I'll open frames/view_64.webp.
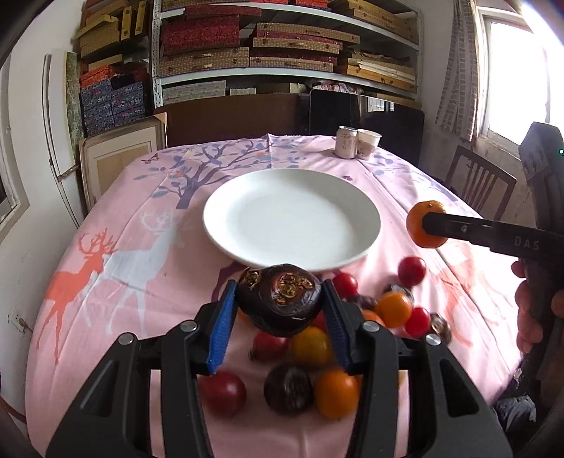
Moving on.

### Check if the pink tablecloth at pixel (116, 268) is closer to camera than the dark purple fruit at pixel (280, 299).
no

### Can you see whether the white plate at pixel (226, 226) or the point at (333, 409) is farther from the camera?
the white plate at pixel (226, 226)

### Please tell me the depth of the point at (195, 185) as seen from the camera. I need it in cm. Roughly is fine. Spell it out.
forty-three centimetres

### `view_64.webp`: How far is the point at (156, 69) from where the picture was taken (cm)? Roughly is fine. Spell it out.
eighty-four centimetres

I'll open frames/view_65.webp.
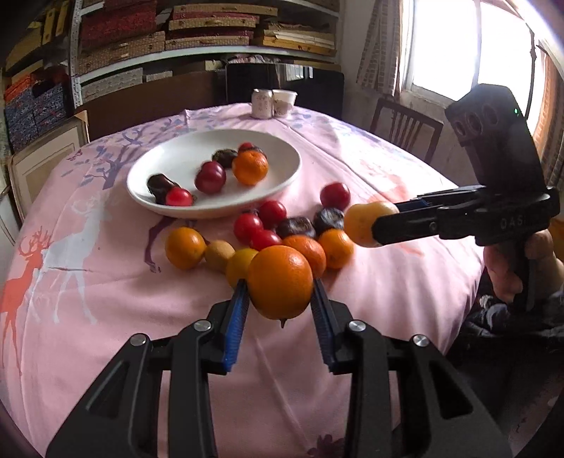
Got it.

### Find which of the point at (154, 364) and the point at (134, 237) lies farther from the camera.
the point at (134, 237)

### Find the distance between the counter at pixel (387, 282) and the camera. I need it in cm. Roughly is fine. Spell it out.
nineteen centimetres

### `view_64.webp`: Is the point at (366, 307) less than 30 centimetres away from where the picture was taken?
yes

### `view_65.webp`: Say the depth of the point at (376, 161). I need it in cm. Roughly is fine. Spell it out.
forty-one centimetres

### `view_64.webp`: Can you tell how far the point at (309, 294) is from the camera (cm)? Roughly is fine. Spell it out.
ten centimetres

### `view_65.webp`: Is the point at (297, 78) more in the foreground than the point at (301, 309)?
no

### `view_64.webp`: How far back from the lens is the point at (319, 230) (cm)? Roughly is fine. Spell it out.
thirty-one centimetres

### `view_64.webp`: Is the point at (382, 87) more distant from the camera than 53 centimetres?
yes

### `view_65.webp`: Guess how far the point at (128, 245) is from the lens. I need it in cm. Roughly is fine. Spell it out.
twenty centimetres

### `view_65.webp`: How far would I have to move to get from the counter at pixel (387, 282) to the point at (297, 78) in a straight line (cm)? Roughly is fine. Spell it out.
one hundred fifty-one centimetres

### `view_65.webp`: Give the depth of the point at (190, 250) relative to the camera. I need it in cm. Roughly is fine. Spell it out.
seventeen centimetres

